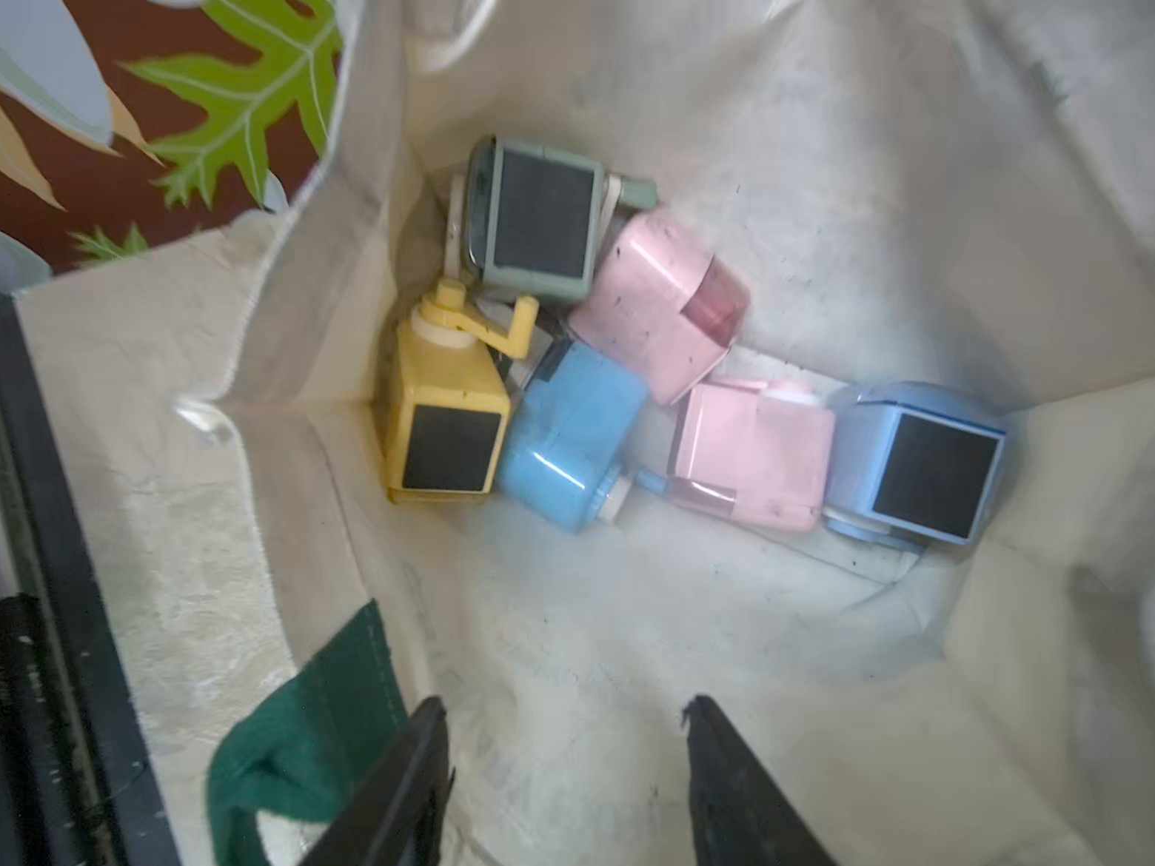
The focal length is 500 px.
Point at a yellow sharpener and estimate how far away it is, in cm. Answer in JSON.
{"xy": [446, 383], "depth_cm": 21.8}
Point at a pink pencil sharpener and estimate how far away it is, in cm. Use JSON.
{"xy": [663, 309], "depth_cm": 24.9}
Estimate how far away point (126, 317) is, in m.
0.344
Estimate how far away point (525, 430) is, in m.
0.260
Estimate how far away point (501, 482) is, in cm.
26.8
